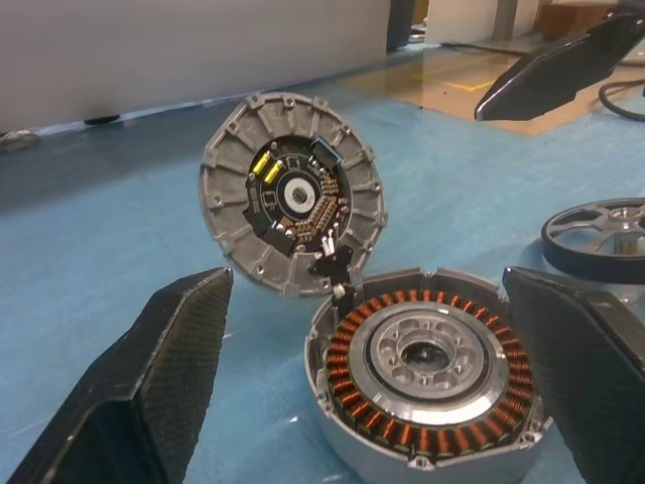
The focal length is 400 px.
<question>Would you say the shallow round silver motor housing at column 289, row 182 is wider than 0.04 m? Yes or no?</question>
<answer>yes</answer>
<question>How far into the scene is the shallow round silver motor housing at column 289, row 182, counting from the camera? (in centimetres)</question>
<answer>16.3</answer>
